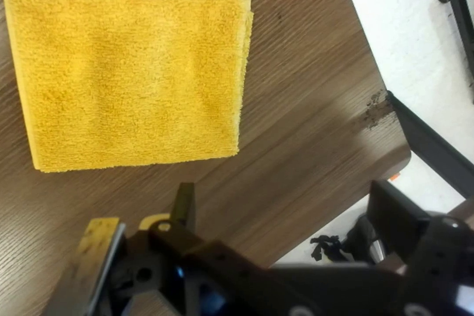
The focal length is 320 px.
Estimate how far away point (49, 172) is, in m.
0.286
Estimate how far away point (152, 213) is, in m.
0.338
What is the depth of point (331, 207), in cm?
40.1
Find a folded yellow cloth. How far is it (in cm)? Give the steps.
Location: (131, 83)
Endpoints: (17, 86), (243, 86)
Apparent size = 243 - 17 = 226 px
Real size ~ 18.6 cm
Depth = focal length * real size / apparent size = 320 * 18.6 / 226 = 26.3 cm
